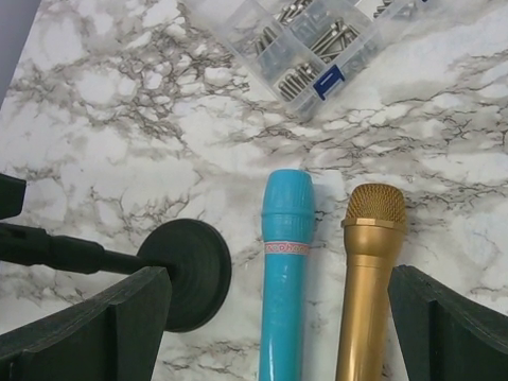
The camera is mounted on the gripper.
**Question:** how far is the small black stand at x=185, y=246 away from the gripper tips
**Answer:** 264 mm

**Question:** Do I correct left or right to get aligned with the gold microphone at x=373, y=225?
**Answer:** right

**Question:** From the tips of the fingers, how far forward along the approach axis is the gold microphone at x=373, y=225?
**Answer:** 108 mm

